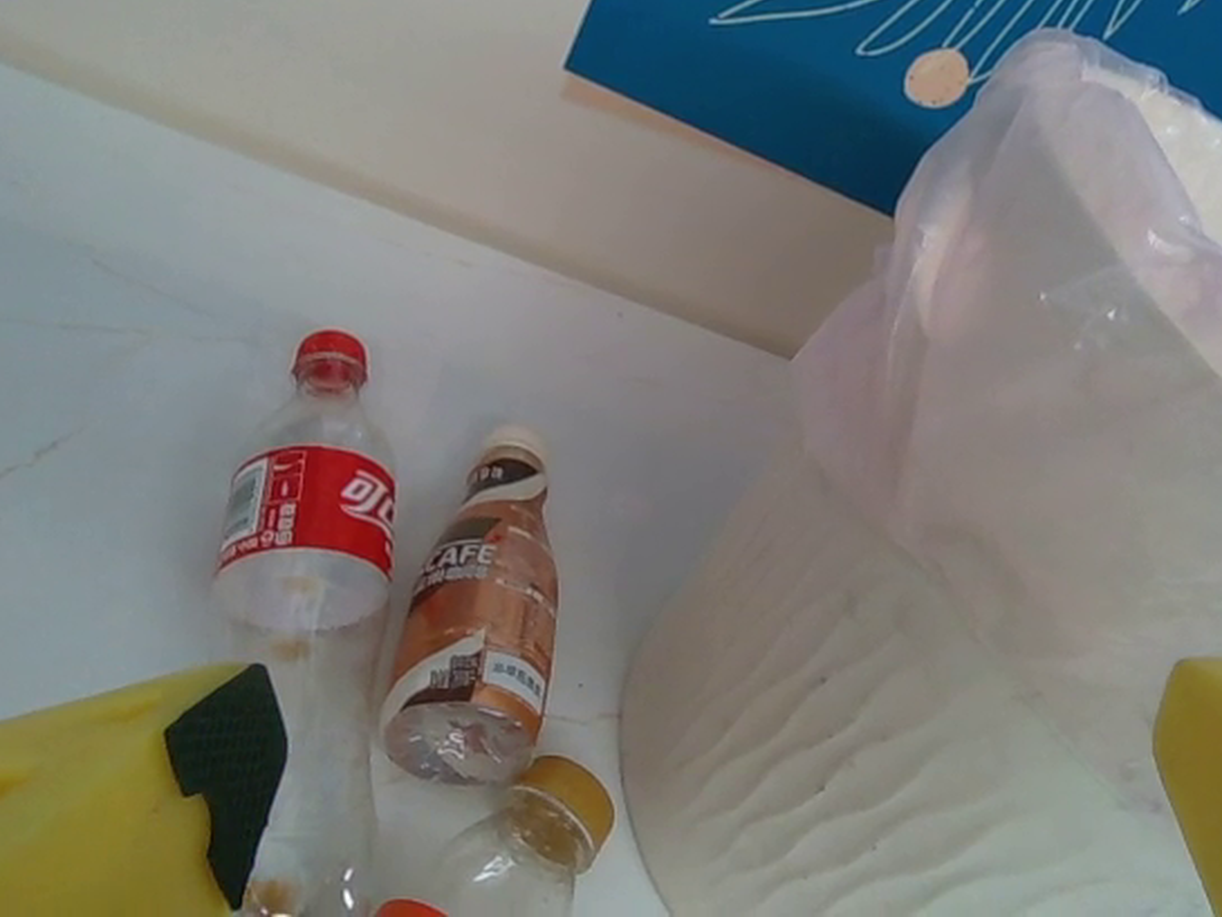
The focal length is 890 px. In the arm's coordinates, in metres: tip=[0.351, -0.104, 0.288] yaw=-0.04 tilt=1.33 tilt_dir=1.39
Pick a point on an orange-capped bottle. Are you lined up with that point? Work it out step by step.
Orange-capped bottle: at (510, 850)
Going straight down, the gripper lands: below the picture
Error right in the picture ≈ 0.054 m
Error up in the picture ≈ 0.079 m
Picture right, in the arm's axes = (cos(yaw), sin(yaw)) = (cos(-0.04), sin(-0.04)) = (0.999, -0.040)
Picture up, in the arm's axes = (-sin(yaw), cos(yaw)) = (0.040, 0.999)
Move = error right · picture right + error up · picture up = 0.054 · (0.999, -0.040) + 0.079 · (0.040, 0.999) = (0.057, 0.077) m
Goal = tip + move = (0.351, -0.104) + (0.057, 0.077) = (0.408, -0.027) m
Length of the move = √(0.057² + 0.077²) = 0.096 m
Lined up (within 0.02 m)? 0.096 ≥ 0.02, so no
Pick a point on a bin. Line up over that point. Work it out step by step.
Bin: at (924, 738)
Going straight down, the gripper lands: below the picture
Error right in the picture ≈ 0.101 m
Error up in the picture ≈ 0.054 m
Picture right, in the arm's axes = (cos(yaw), sin(yaw)) = (cos(-0.04), sin(-0.04)) = (0.999, -0.040)
Picture up, in the arm's axes = (-sin(yaw), cos(yaw)) = (0.040, 0.999)
Move = error right · picture right + error up · picture up = 0.101 · (0.999, -0.040) + 0.054 · (0.040, 0.999) = (0.103, 0.050) m
Goal = tip + move = (0.351, -0.104) + (0.103, 0.050) = (0.454, -0.054) m
Length of the move = √(0.103² + 0.050²) = 0.114 m
Lined up already (within 0.02 m)? 0.114 ≥ 0.02, so no
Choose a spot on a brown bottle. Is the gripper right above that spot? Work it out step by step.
Brown bottle: at (476, 615)
Going straight down, the gripper lands: below the picture
Error right in the picture ≈ 0.015 m
Error up in the picture ≈ 0.138 m
Picture right, in the arm's axes = (cos(yaw), sin(yaw)) = (cos(-0.04), sin(-0.04)) = (0.999, -0.040)
Picture up, in the arm's axes = (-sin(yaw), cos(yaw)) = (0.040, 0.999)
Move = error right · picture right + error up · picture up = 0.015 · (0.999, -0.040) + 0.138 · (0.040, 0.999) = (0.021, 0.137) m
Goal = tip + move = (0.351, -0.104) + (0.021, 0.137) = (0.372, 0.033) m
Length of the move = √(0.021² + 0.137²) = 0.139 m
Lined up (within 0.02 m)? 0.139 ≥ 0.02, so no
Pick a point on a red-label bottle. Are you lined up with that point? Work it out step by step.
Red-label bottle: at (308, 525)
Going straight down, the gripper lands: below the picture
Error right in the picture ≈ -0.052 m
Error up in the picture ≈ 0.153 m
Picture right, in the arm's axes = (cos(yaw), sin(yaw)) = (cos(-0.04), sin(-0.04)) = (0.999, -0.040)
Picture up, in the arm's axes = (-sin(yaw), cos(yaw)) = (0.040, 0.999)
Move = error right · picture right + error up · picture up = -0.052 · (0.999, -0.040) + 0.153 · (0.040, 0.999) = (-0.046, 0.155) m
Goal = tip + move = (0.351, -0.104) + (-0.046, 0.155) = (0.305, 0.051) m
Length of the move = √((-0.046)² + 0.155²) = 0.162 m
Lined up (within 0.02 m)? 0.162 ≥ 0.02, so no
